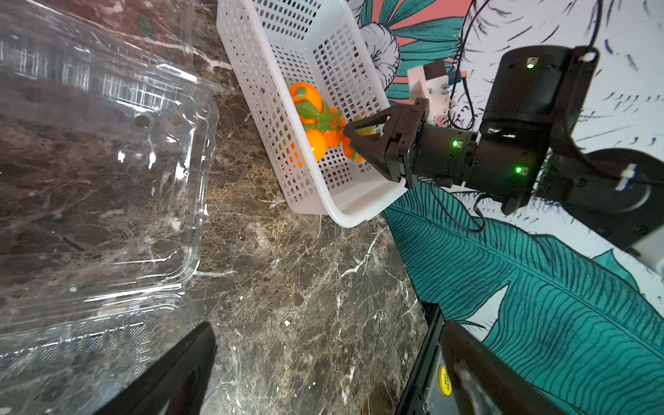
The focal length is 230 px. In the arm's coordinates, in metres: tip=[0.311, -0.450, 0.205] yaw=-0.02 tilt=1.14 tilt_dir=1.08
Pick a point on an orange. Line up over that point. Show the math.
Orange: at (321, 144)
Spot straight below the gripper: (182, 331)
Gap right in the picture ~ 0.102 m
Gap up in the picture ~ 0.218 m
Picture right, in the arm's axes = (cos(yaw), sin(yaw)) = (cos(-0.02), sin(-0.02)) = (1.000, -0.020)
Picture up, in the arm's axes = (-sin(yaw), cos(yaw)) = (0.020, 1.000)
Move = gap right * picture right + gap up * picture up = 0.102 * (1.000, -0.020) + 0.218 * (0.020, 1.000) = (0.106, 0.216) m
Target = tip + move = (0.311, -0.450) + (0.106, 0.216) = (0.417, -0.234) m
Distance to move = sqrt(0.106**2 + 0.216**2) = 0.241 m
Lined up before the move (within 0.02 m)? 0.241 >= 0.02, so no
